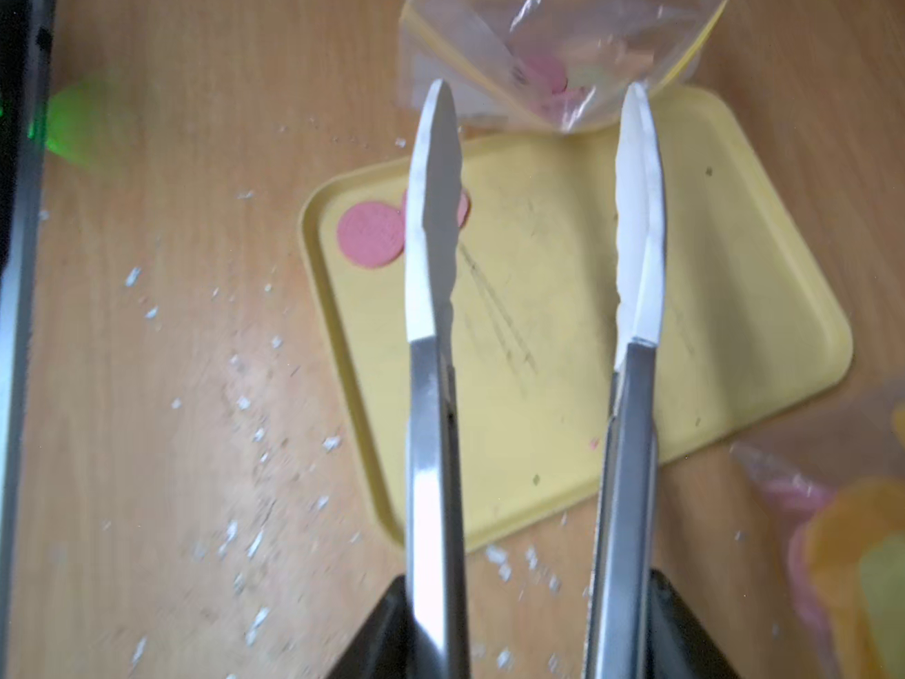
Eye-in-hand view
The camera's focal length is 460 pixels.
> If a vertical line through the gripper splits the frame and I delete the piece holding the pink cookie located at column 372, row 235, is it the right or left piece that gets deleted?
Left
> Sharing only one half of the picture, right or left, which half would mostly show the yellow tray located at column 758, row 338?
Right
